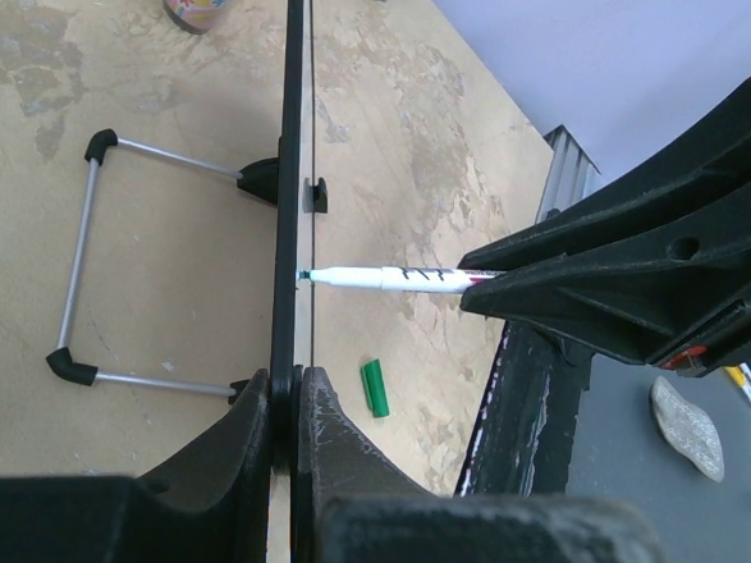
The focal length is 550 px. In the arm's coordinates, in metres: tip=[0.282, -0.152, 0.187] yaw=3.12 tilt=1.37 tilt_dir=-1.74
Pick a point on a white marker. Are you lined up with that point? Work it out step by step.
White marker: at (397, 279)
Where the gripper would land if it went straight down: (110, 474)
Error right in the picture: about 0.062 m
Error up in the picture: about 0.061 m
Picture right, in the arm's axes = (cos(yaw), sin(yaw)) = (cos(3.12), sin(3.12)) = (-1.000, 0.022)
Picture up, in the arm's axes = (-sin(yaw), cos(yaw)) = (-0.022, -1.000)
Move = error right * picture right + error up * picture up = 0.062 * (-1.000, 0.022) + 0.061 * (-0.022, -1.000) = (-0.063, -0.060) m
Target = tip + move = (0.282, -0.152) + (-0.063, -0.060) = (0.219, -0.212) m
Length of the move = sqrt((-0.063)^2 + (-0.060)^2) = 0.087 m
Lined up (within 0.02 m)? 0.087 >= 0.02, so no
